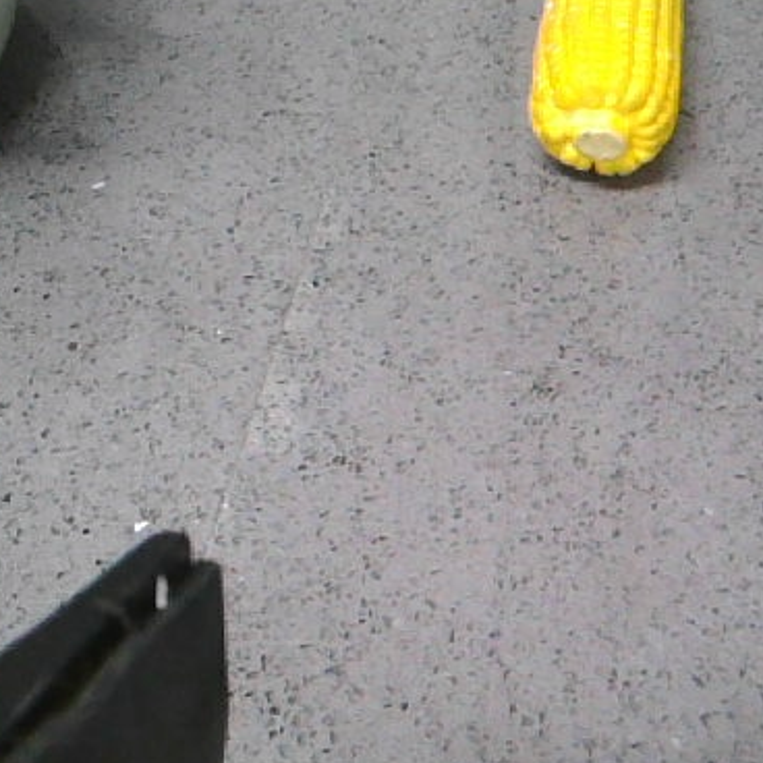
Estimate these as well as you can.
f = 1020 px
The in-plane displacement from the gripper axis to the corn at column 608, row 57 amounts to 3.4 cm right and 3.3 cm up.
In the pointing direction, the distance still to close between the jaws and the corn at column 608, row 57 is 25.1 cm.
